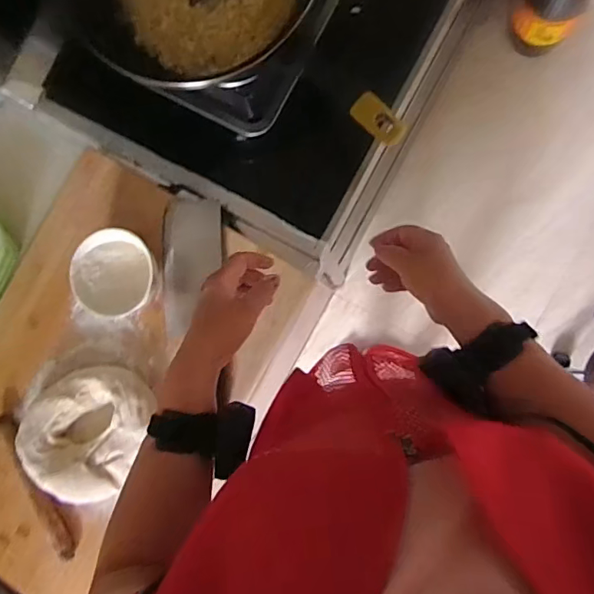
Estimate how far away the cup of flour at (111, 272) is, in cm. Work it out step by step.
Endpoints: (111, 228), (111, 317)
Physical size ≈ 12.1 cm
Apparent size = 317 − 228 = 89 px
Focal length ≈ 490 px
Depth = focal length × physical size ÷ apparent size = 490 × 12.1 ÷ 89 = 66.6 cm
